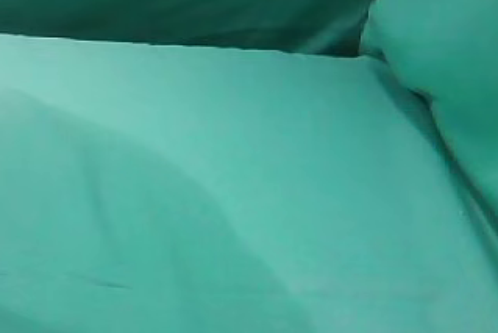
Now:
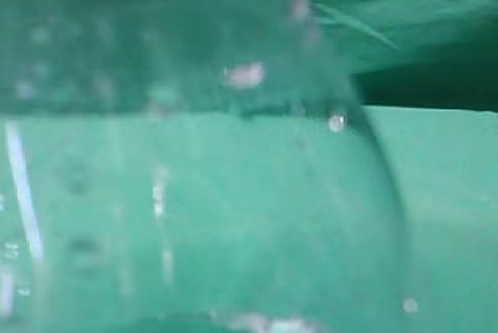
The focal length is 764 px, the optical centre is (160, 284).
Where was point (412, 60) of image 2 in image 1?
out of view
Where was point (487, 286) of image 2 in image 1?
out of view
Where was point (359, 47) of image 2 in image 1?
out of view
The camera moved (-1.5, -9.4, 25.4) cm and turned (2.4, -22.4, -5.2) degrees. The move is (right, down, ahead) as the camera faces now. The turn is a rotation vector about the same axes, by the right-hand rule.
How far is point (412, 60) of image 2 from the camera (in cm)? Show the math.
Same point in image 1: out of view, so can't triangulate
Estimated depth ≈ 44.4 cm
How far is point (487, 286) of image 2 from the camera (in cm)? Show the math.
Same point in image 1: out of view, so can't triangulate
Estimated depth ≈ 28.4 cm
